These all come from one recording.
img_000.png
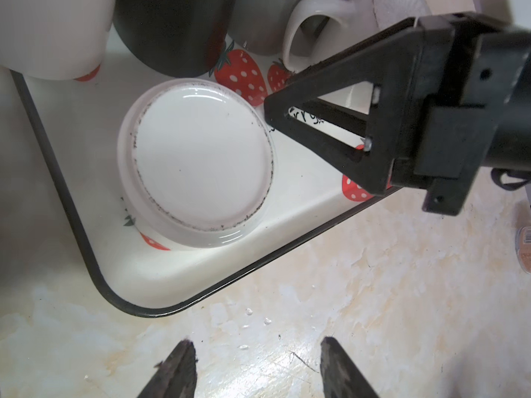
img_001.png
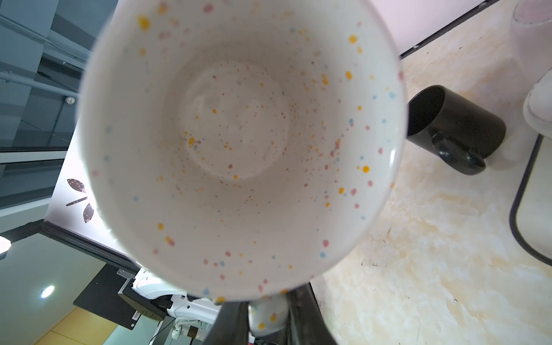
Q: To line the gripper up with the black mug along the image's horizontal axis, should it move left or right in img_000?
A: Left
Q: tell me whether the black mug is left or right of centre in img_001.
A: Right
